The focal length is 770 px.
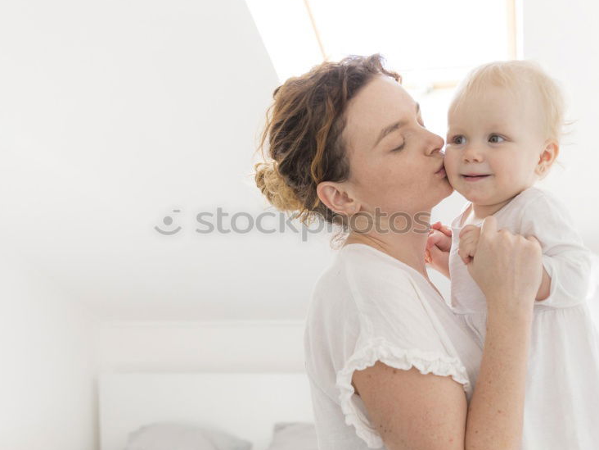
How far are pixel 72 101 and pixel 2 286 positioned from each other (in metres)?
1.59

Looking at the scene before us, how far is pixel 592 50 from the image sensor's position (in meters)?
2.30

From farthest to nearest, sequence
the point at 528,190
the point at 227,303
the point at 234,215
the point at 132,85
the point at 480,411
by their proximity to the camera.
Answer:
the point at 227,303, the point at 234,215, the point at 132,85, the point at 528,190, the point at 480,411

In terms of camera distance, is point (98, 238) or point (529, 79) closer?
point (529, 79)

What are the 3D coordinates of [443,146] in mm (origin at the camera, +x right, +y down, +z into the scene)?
(259, -141, 1394)

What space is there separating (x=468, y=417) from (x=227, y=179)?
204 centimetres

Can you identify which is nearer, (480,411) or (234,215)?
(480,411)

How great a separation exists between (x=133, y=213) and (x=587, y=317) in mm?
2393

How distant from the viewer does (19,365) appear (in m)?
3.83

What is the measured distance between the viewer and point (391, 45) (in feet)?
9.94

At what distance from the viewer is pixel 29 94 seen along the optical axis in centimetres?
245

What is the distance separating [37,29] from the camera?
2.10 m

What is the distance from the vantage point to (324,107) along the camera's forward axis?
53.8 inches

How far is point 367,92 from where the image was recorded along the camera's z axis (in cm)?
137

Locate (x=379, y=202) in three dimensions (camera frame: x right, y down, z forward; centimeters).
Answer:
(14, -4, 139)

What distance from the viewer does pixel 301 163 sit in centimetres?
143

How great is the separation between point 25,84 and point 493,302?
175 centimetres

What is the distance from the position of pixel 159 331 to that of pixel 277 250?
4.13 feet

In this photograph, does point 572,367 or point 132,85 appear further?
point 132,85

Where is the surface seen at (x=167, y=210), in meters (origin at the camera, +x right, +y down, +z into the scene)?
(-0.56, -0.06, 3.30)

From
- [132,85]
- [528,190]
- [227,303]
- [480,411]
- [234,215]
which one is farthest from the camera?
[227,303]

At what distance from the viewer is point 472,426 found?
1.12 metres

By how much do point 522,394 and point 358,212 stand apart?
0.46 m
